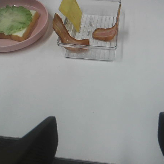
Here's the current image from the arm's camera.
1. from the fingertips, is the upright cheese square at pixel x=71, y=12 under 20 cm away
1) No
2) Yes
1
